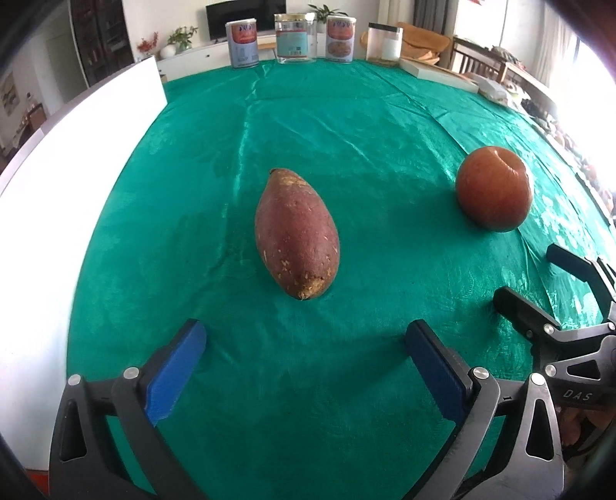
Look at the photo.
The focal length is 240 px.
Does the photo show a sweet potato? yep
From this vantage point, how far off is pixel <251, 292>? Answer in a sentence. From where the picture was taken, pixel <251, 292> is about 4.8 in away.
